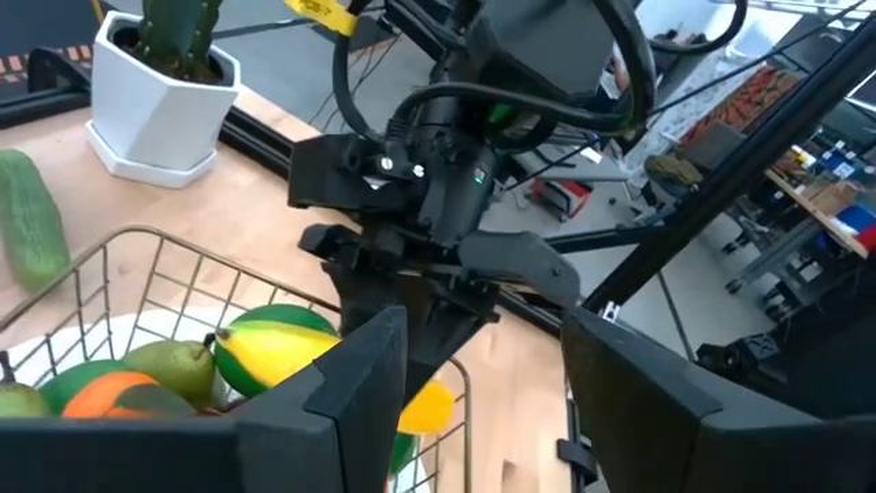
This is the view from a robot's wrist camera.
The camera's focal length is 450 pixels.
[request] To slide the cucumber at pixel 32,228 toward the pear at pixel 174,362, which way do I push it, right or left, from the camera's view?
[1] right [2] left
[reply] 1
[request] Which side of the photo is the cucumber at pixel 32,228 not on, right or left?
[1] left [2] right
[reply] 2
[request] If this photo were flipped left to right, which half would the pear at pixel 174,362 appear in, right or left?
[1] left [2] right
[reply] 2
